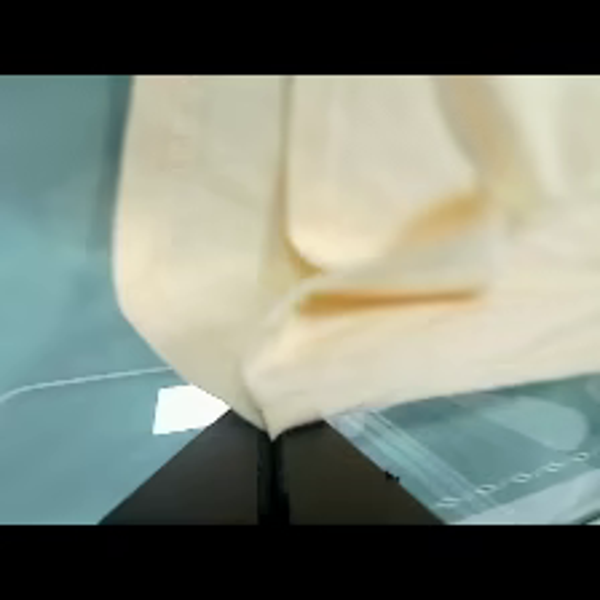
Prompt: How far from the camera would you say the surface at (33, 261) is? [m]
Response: 0.186

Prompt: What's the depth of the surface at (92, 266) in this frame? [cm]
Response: 19.6

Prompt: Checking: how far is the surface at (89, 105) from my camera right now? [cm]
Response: 17.7

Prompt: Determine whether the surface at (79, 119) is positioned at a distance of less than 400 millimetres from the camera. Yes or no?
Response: Yes.

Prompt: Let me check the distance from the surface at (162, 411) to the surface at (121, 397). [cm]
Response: 1.8

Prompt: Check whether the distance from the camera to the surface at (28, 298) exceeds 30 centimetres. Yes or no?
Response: No.

